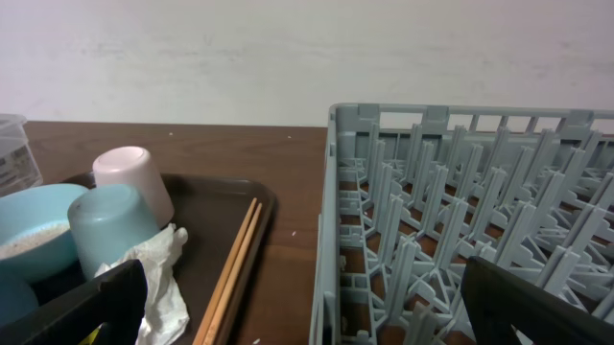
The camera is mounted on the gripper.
**Question:** Under 200 mm from the camera, the spot at pixel [366, 286]?
**Answer:** no

**Question:** Check: the spot at pixel [361, 224] nearer than 240 mm to camera?
**Answer:** no

**Question:** Report the depth value at the spot at pixel [600, 203].
**Answer:** roughly 277 mm

**Question:** What's the z-distance of the spot at pixel [452, 218] from the camera?
**Answer:** roughly 260 mm

**Question:** Tell me the distance from the viewpoint to the spot at pixel [349, 126].
**Answer:** roughly 438 mm

**Question:** Where along the depth axis is the spot at pixel [597, 116], counting from the camera?
**Answer:** roughly 383 mm

**Question:** The spot at pixel [533, 139]: less than 200 mm from camera?
**Answer:** no

